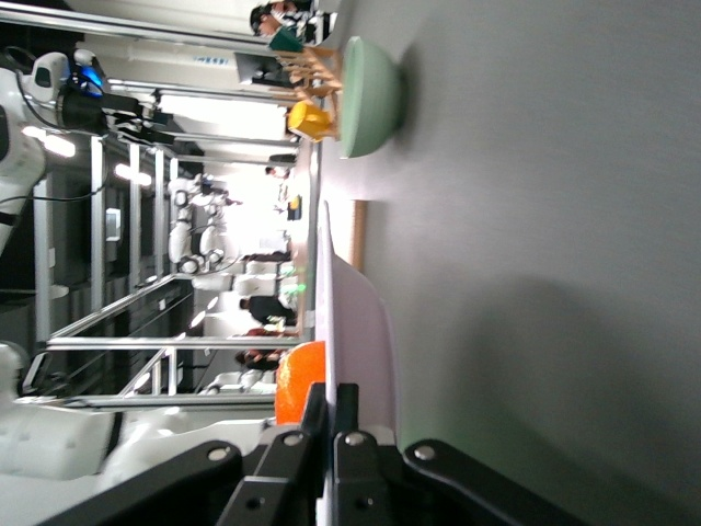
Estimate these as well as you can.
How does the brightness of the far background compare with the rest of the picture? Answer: Much brighter, overexposed in places
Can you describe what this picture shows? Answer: A sideways view from above a black gripper shows a grey tabletop with a green bowl, a pale pinkish bowl and an orange fruit-like object, with white robot arms and people in the background.
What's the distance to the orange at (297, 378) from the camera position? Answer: 0.21 m
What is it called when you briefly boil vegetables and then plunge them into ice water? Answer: Blanching
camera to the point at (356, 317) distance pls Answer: 0.19 m
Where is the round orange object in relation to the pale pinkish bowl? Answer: It is in the pale pinkish bowl, showing above its rim.
